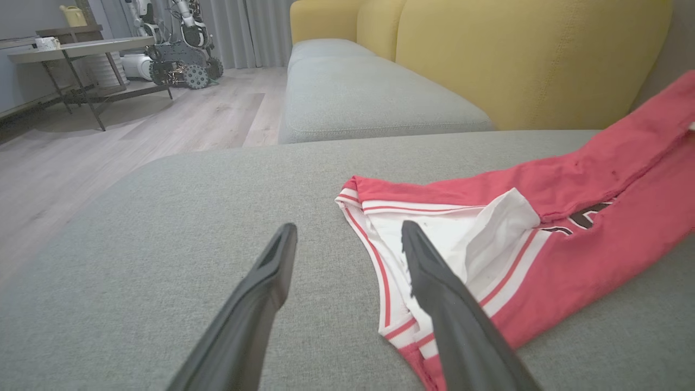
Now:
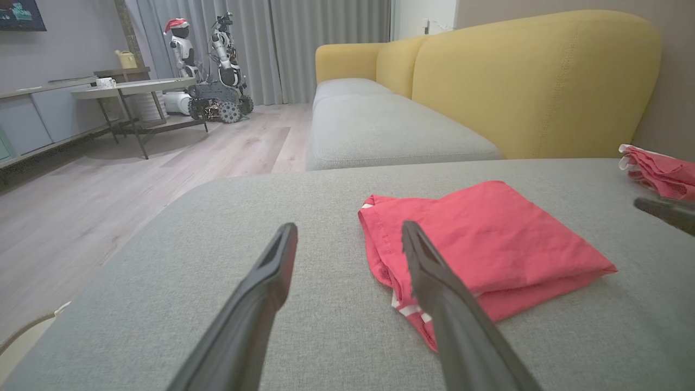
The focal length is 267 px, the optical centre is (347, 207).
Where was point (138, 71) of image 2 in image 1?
[88, 30]
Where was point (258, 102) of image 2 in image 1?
[229, 65]
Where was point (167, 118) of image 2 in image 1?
[127, 84]
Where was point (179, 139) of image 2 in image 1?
[141, 108]
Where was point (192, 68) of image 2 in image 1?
[152, 27]
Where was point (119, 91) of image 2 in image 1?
[64, 53]
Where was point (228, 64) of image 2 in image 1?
[191, 21]
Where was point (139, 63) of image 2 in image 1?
[89, 21]
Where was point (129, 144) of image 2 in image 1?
[84, 115]
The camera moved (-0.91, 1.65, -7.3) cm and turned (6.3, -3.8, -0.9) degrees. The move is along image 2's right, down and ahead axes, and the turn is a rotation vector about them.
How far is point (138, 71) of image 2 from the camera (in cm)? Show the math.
Match in image 1: (88, 30)
Lens distortion: too large to triangulate
Estimated depth ~ 235.5 cm
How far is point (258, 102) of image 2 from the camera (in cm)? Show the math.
Match in image 1: (229, 65)
Lens distortion: small
Without the rotation = (229, 65) rotated by (-6.3, 3.8, 0.9) degrees = (257, 102)
Parallax in x = 257 - 258 = -1 px, too small to triangulate
Estimated depth ~ 353.0 cm
